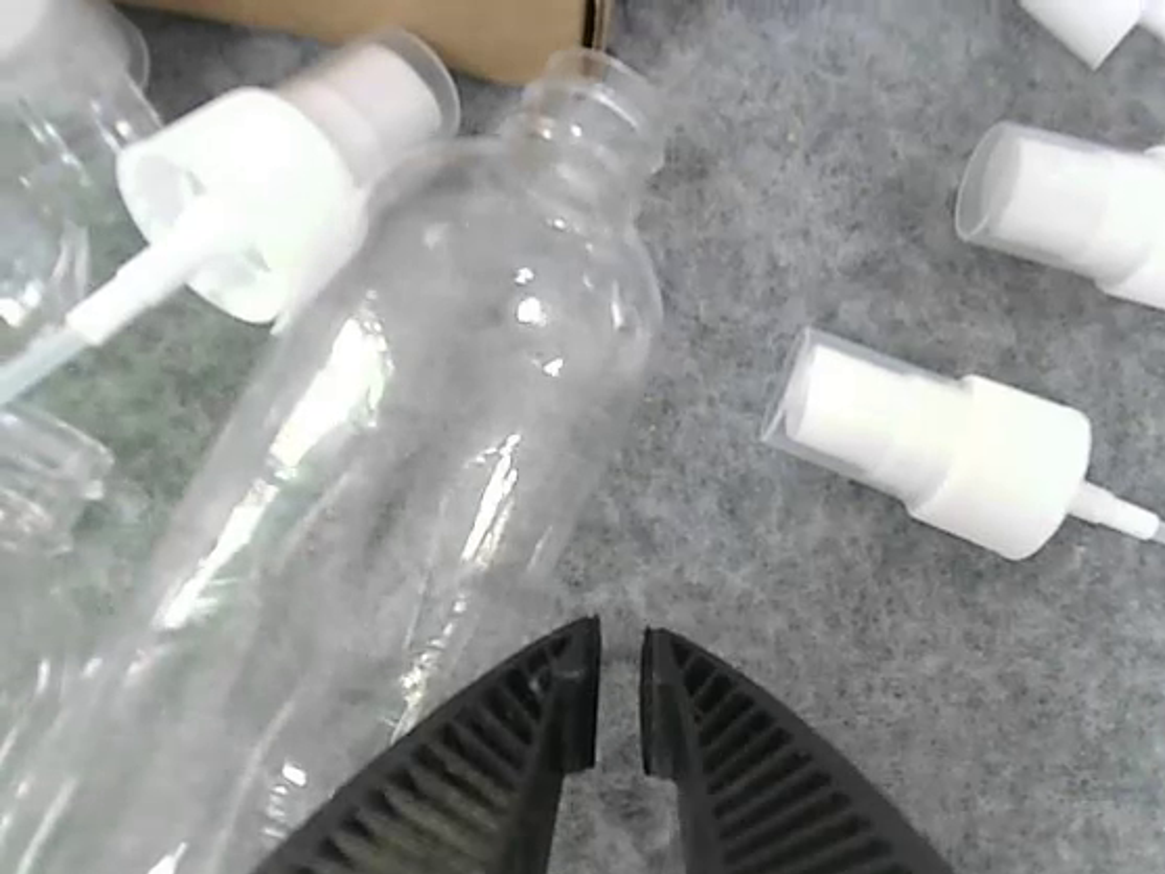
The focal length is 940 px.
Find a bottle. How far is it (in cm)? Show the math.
Pixel: (392, 486)
Opposite edges: (224, 429), (513, 603)
Size in the image = √((513 − 224)² + (603 − 429)²) = 337 px
Physical size ≈ 4.8 cm
Depth = focal length × physical size ÷ size in the image = 940 × 4.8 ÷ 337 = 13.4 cm
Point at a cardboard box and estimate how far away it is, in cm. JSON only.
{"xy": [498, 40], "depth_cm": 13.7}
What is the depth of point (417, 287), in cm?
13.5
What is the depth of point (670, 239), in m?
0.15
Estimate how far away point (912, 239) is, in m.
0.15
